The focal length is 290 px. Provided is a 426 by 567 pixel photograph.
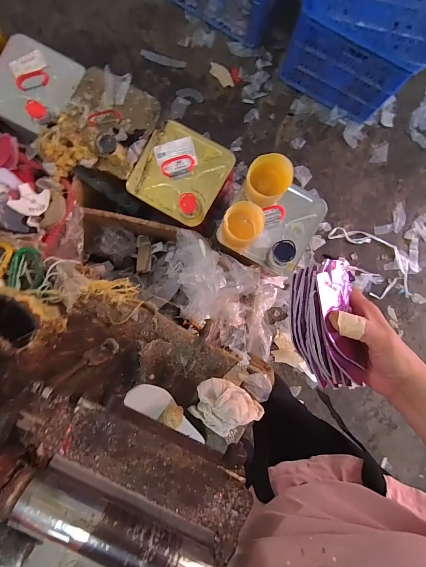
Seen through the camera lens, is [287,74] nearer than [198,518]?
No

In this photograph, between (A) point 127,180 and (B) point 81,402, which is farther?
(A) point 127,180

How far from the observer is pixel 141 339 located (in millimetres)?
478

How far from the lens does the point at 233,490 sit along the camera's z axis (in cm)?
26.7

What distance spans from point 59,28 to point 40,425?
156.7 centimetres

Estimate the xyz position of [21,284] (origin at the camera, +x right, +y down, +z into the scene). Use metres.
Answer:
(-0.305, 0.002, 0.469)

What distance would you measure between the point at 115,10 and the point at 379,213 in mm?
1331

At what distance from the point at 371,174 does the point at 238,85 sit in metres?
0.62

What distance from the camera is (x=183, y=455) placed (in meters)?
0.27

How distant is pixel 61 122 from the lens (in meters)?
0.80

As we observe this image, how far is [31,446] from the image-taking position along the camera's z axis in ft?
0.85

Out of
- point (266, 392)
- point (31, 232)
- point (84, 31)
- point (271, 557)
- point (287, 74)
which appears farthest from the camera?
point (84, 31)

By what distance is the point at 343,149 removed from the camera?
1.13m

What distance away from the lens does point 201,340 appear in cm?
47.6

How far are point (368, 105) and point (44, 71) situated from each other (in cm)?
105.5

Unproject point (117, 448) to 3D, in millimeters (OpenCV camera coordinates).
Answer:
(-87, 151, 268)

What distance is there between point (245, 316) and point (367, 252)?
0.63 metres

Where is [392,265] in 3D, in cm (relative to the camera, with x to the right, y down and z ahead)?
(70.0, -7.1, 114.5)

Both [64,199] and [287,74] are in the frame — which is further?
[287,74]

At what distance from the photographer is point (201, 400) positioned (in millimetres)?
453

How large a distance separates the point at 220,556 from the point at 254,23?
1.43 metres

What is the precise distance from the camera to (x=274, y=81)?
1.13 meters

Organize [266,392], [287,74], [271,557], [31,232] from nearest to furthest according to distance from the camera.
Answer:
[271,557] < [266,392] < [31,232] < [287,74]
